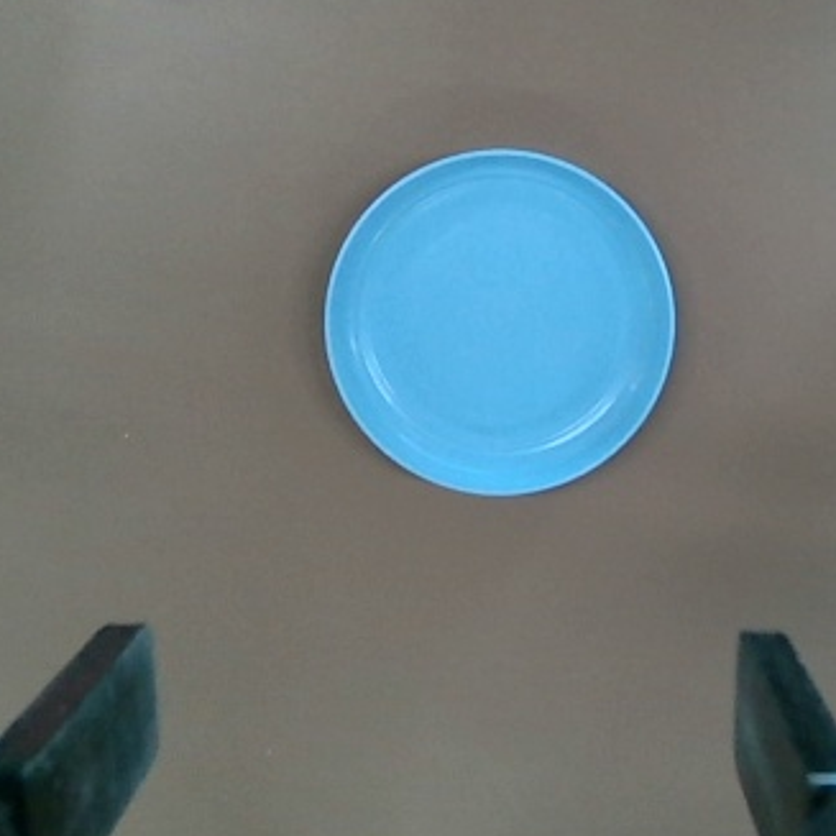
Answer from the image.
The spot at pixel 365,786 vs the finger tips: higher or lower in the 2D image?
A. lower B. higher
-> A
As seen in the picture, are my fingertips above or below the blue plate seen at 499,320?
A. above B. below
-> B
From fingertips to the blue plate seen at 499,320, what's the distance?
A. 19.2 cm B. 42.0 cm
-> B
